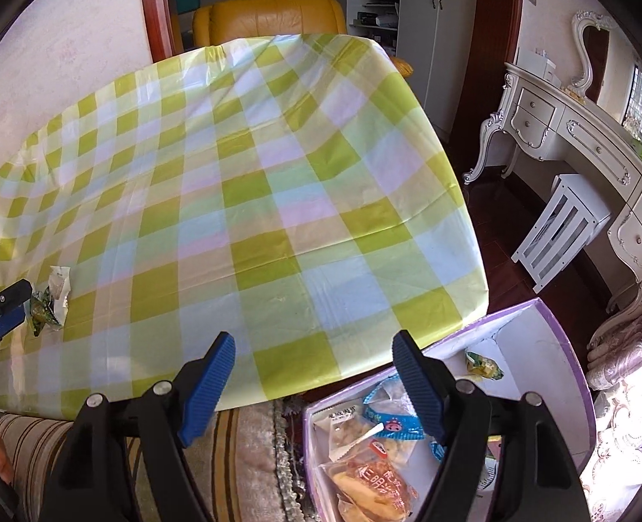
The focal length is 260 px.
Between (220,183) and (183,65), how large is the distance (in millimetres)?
384

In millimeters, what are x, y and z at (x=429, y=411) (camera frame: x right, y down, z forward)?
(36, 49, 70)

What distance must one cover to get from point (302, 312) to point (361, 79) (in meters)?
0.281

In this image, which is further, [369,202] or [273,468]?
[369,202]

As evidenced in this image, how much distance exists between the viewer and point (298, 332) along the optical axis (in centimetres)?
18.9

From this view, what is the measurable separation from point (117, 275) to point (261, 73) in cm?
43.5

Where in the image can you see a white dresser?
[568,131]

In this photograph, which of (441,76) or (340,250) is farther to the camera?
(441,76)

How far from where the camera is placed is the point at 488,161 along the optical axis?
1300 millimetres

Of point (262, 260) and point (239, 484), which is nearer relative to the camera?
point (239, 484)

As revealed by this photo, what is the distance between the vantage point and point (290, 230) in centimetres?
25.1

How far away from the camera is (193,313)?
0.647ft

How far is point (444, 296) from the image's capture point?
0.679 feet

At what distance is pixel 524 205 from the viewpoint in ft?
4.165

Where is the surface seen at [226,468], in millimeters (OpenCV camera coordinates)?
(-59, 131, 116)

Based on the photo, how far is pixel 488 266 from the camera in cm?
98.6

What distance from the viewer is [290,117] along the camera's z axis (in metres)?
0.351

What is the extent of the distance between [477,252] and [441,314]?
2.84 inches
